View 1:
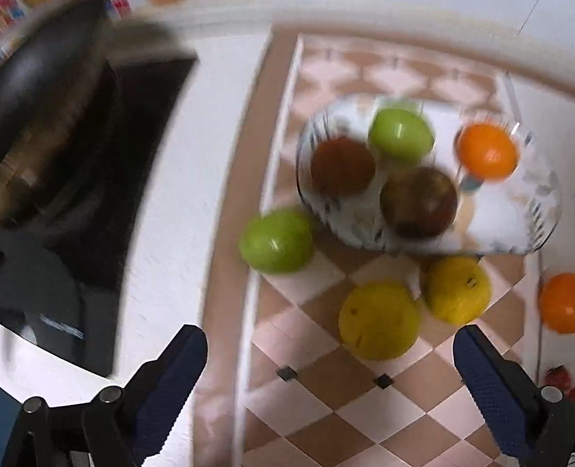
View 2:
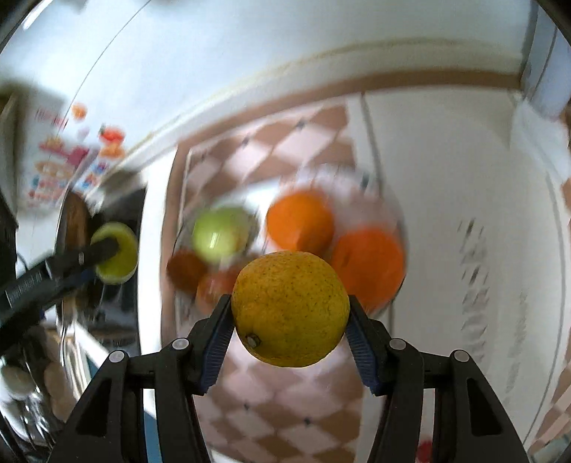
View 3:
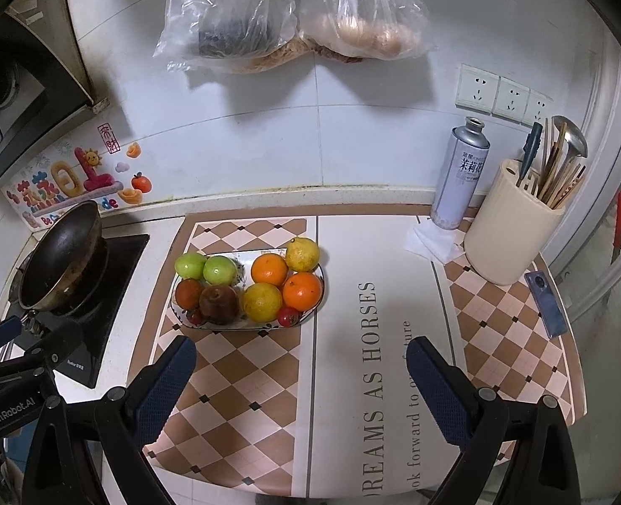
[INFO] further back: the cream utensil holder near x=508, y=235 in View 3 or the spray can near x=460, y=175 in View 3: the spray can
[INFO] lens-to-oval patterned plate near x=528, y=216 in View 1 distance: 252 millimetres
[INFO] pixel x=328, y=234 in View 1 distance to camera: 279 millimetres
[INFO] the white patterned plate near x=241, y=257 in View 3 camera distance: 472 millimetres
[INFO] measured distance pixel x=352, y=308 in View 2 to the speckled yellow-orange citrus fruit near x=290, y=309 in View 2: 33 millimetres
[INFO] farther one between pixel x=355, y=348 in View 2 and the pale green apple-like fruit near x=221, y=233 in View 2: the pale green apple-like fruit near x=221, y=233 in View 2
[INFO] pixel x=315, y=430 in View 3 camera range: 295 millimetres
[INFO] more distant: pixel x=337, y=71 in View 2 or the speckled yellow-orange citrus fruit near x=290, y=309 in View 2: pixel x=337, y=71 in View 2
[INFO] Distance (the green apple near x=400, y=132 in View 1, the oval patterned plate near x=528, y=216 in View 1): 164 millimetres
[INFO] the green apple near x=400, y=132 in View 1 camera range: 245 millimetres
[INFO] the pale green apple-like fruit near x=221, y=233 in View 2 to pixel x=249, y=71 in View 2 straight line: 221 millimetres
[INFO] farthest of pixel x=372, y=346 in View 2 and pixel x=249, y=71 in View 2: pixel x=249, y=71 in View 2
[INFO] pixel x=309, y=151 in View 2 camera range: 254 millimetres
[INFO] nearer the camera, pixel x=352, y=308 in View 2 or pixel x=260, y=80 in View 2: pixel x=352, y=308 in View 2
